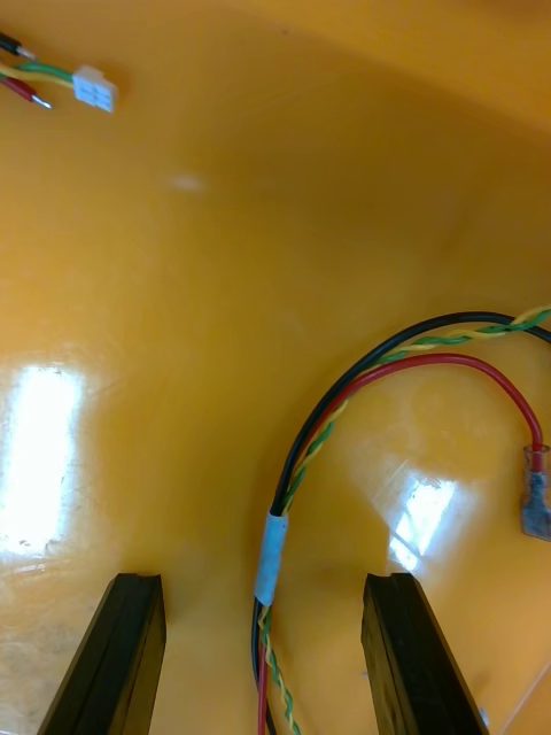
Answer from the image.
Camera distance of pixel 443,323? (in inches) Tell me briefly.
Answer:
Roughly 3.4 inches.
So how far away from us is pixel 428,289 in this picture? (in inches) Tell me briefly.
Answer:
Roughly 3.4 inches from the viewpoint.
Pixel 392,428 is how far from the camera? (in inches) Tell me briefly.
Answer:
Depth: 3.7 inches.
Depth of pixel 95,495 from the viewer? (in inches) Tell me briefly.
Answer:
3.7 inches from the camera.
Find the depth of pixel 279,160. (in inches) Tell me briefly.
Answer:
3.0 inches or so.
what is distance between pixel 428,289 and pixel 171,362
(in inches) Answer in a sentence.
Answer:
I'd say 2.0 inches.
Depth of pixel 171,362 from the viewer? (in inches) Tell me briefly.
Answer:
About 3.4 inches.
